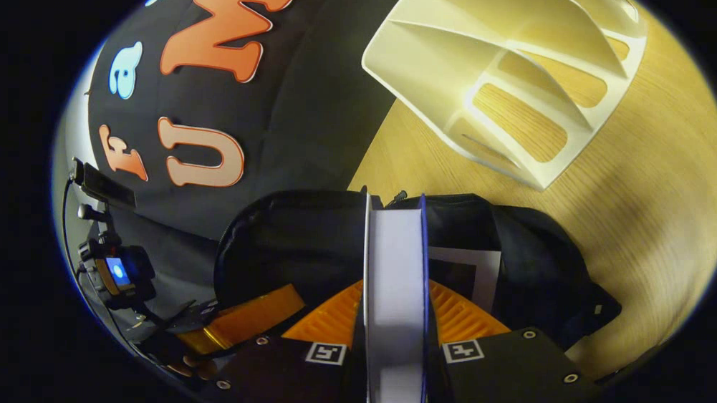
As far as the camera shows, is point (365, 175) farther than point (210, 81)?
Yes

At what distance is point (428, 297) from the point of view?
105mm

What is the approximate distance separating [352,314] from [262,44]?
1.824 feet

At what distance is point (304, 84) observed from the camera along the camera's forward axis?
18.75 inches

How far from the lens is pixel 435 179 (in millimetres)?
357

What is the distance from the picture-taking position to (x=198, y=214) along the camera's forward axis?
2.556 ft

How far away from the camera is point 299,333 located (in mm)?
84

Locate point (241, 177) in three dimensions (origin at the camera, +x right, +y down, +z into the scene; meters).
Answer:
(-0.388, -0.086, 0.684)

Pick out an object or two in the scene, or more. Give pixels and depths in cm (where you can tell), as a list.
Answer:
- book (394, 285): 11.4 cm
- wooden worktop (644, 229)

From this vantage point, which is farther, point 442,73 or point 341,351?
point 442,73

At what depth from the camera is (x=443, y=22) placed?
0.650 ft

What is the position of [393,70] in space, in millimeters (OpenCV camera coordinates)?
(41, -199, 258)

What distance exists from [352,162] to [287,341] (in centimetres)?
70.3

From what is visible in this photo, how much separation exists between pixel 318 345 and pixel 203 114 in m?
0.643

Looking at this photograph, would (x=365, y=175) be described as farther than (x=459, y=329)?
Yes

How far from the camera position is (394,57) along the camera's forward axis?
0.813ft

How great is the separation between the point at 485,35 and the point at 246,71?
0.488m

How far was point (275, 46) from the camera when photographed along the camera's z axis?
14.48 inches
